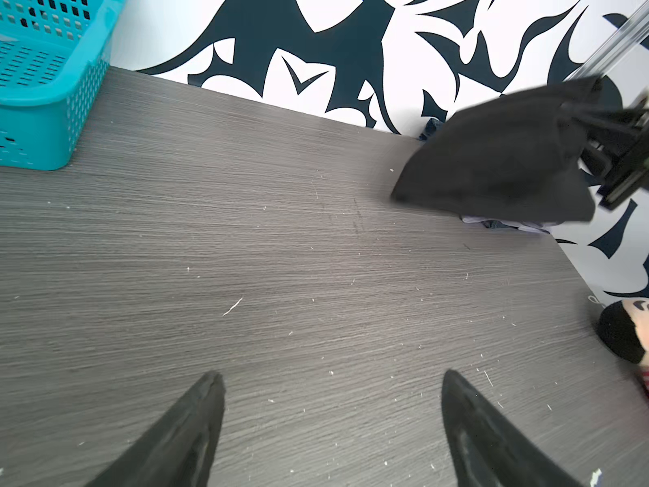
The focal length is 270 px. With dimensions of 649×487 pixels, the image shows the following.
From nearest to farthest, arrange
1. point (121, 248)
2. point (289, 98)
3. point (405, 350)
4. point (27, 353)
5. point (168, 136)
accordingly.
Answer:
point (27, 353), point (121, 248), point (405, 350), point (168, 136), point (289, 98)

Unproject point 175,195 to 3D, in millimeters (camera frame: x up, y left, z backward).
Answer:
(51, 168, -307)

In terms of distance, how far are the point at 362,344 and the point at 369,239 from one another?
0.139 m

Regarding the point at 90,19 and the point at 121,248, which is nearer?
the point at 121,248

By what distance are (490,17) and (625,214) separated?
0.452 meters

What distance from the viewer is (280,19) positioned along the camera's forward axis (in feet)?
1.314

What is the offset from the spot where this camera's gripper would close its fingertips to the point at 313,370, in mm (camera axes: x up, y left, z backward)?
(-66, 11, -170)

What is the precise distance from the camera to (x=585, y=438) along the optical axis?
0.343 meters

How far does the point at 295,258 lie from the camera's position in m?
0.323

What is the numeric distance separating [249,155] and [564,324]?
1.833 ft

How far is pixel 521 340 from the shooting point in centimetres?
39.0

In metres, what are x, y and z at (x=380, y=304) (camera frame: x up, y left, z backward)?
(-0.068, -0.069, -0.333)

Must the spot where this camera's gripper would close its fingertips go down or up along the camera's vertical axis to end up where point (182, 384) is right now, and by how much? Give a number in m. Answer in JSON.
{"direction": "down", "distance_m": 0.058}

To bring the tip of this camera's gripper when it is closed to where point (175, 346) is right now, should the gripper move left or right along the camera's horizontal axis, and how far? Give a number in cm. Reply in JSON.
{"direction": "left", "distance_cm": 12.7}

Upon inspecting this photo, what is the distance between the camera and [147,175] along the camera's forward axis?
12.06 inches

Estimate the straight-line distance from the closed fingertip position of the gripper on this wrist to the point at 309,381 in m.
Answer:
0.180

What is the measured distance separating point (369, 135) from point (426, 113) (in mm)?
165

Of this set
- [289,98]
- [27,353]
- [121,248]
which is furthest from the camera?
[289,98]

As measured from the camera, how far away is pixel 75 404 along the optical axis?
19.6 centimetres

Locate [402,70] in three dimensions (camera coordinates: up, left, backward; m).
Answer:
(0.308, -0.148, -0.503)

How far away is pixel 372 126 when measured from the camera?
0.585 metres

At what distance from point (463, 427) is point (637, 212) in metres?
0.730

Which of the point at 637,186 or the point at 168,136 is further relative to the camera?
the point at 168,136

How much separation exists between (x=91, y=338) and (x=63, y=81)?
0.183 m

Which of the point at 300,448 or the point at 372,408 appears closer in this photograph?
the point at 300,448

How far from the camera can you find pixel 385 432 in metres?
0.262

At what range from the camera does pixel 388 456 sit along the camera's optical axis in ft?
0.829
